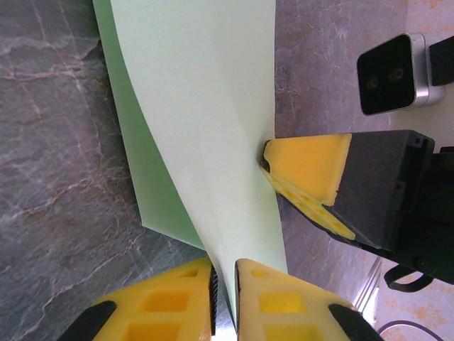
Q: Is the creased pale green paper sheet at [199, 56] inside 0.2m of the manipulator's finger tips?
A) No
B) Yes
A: B)
